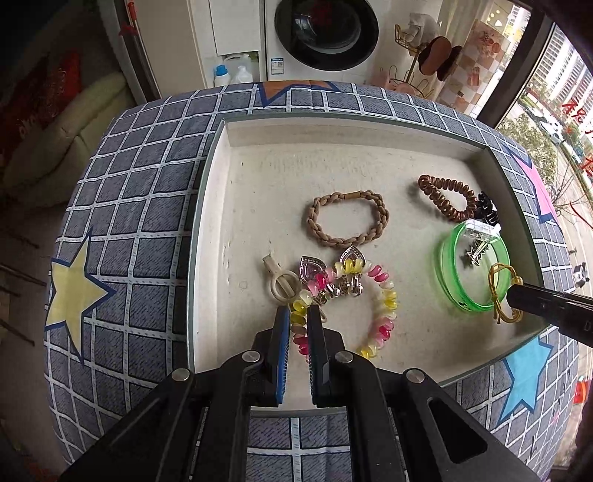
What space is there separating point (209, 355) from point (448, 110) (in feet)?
1.361

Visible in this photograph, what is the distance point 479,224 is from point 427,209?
0.049 metres

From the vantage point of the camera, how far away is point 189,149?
0.633ft

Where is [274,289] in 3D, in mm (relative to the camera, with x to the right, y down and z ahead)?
(-15, 22, 139)

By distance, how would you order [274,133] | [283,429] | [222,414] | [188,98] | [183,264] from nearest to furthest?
[222,414]
[283,429]
[183,264]
[274,133]
[188,98]

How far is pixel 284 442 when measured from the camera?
0.111 metres

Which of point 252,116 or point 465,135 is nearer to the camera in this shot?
point 252,116

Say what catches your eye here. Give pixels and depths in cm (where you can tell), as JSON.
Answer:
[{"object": "heart charms", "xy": [313, 267], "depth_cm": 14.5}, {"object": "tray", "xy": [212, 208], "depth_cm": 14.9}, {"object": "beaded bracelet", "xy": [383, 310]}]

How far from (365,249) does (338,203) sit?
0.133 ft

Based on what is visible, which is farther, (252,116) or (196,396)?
(252,116)

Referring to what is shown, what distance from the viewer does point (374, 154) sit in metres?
0.192

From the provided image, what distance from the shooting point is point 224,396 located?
0.058 m

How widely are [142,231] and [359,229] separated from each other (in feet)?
0.574

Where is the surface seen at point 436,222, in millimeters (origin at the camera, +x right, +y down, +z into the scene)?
(116, -26, 167)

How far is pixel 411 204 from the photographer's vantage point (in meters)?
0.172

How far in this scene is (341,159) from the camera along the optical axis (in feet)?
0.612

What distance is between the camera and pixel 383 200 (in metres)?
0.172

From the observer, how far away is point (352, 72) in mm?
941
